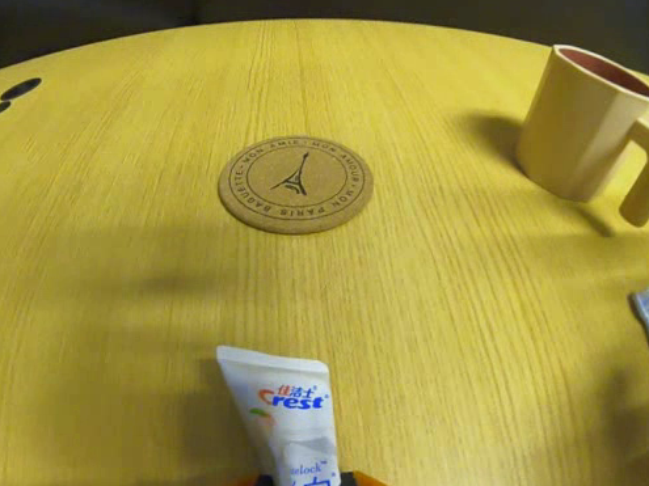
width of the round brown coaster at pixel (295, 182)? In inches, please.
I'd put it at 3.6 inches.

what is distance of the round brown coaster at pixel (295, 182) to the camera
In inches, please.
Depth: 9.5 inches.

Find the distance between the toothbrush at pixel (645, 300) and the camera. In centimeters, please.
Close to 19.6 centimeters.

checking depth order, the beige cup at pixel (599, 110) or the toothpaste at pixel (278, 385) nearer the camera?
The toothpaste is closer.

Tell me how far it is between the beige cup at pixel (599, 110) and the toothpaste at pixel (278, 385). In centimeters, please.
The distance is about 24.1 centimeters.

